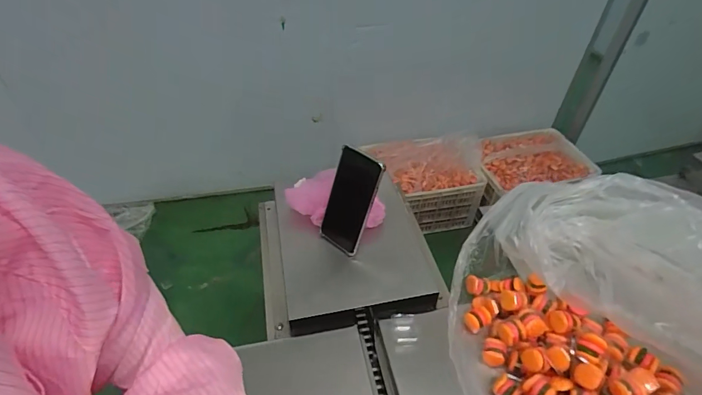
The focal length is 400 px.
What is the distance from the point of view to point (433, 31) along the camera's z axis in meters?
0.910

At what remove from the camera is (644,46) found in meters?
1.570

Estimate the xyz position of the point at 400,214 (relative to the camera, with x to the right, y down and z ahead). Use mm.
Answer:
(99, 34, 781)

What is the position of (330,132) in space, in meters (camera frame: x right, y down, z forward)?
(-0.080, -0.249, 1.515)

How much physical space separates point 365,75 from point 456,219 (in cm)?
82.3

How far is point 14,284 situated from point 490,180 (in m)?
1.567

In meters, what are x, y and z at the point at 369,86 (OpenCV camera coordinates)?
(0.056, -0.339, 1.213)

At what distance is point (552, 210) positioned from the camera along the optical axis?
0.604 meters

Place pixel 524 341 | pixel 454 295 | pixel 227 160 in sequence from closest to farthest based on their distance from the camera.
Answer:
pixel 524 341
pixel 454 295
pixel 227 160

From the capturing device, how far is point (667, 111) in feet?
6.095

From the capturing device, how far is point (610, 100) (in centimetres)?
179.0

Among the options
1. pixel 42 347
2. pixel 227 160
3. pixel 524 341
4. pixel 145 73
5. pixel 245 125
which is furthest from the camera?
pixel 227 160

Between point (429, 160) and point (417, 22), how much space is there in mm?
716

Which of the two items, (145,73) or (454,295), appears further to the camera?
(145,73)

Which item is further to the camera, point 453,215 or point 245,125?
point 453,215

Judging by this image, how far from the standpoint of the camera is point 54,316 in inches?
9.64

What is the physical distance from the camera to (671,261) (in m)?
0.454

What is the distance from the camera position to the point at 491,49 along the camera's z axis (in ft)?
3.561

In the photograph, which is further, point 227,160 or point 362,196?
point 227,160

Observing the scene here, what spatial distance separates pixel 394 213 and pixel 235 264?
1027 millimetres

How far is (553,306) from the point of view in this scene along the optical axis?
0.557 m

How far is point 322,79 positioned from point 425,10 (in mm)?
529

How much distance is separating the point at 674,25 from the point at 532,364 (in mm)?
1660
